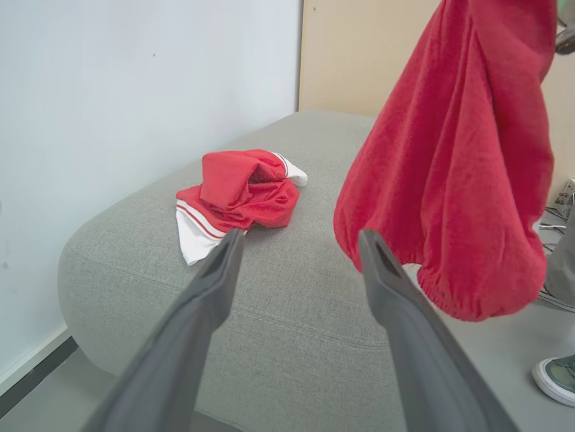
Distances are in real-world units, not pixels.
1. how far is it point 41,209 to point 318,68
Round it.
118 centimetres
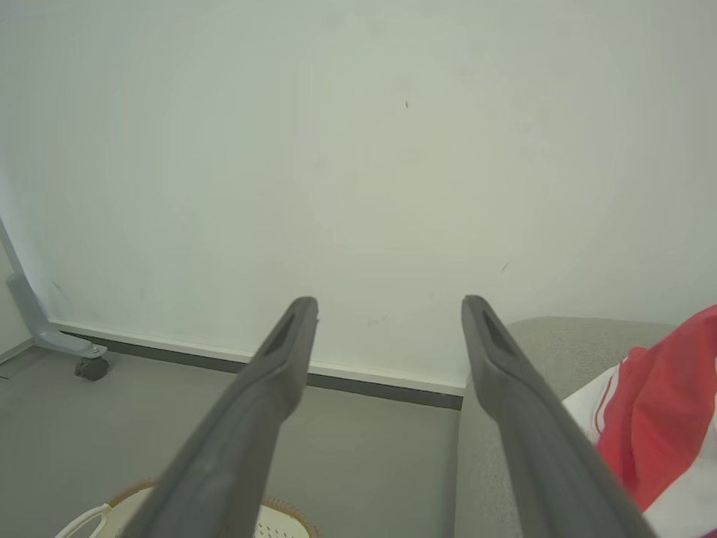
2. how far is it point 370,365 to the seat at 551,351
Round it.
44 centimetres
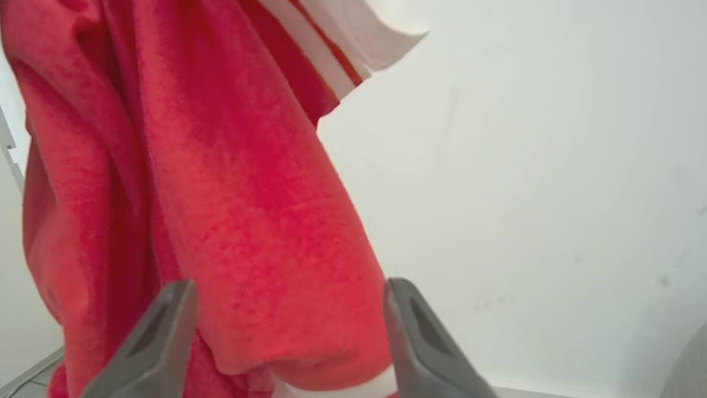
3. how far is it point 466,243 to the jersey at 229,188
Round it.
54 centimetres
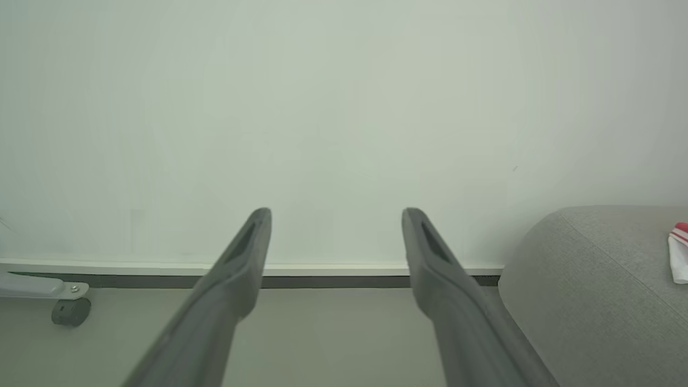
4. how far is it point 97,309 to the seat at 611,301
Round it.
93 centimetres
